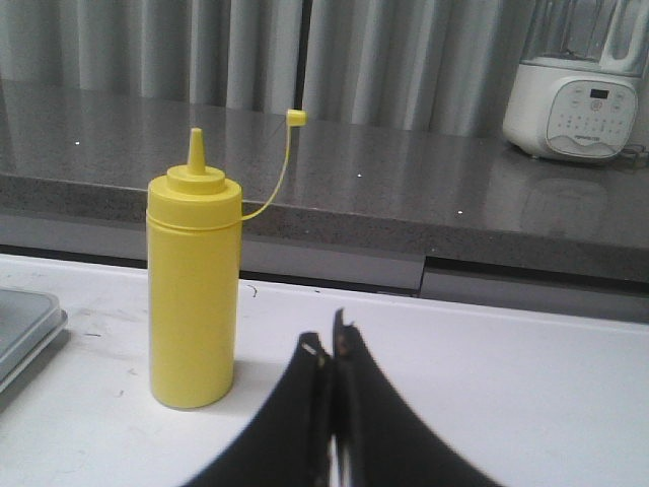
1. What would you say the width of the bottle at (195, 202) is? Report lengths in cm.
About 5.9cm, judging by the image.
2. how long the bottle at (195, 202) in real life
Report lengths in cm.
Around 19.9cm long.
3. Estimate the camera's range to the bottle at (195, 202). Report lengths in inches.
It's about 12.2in away.
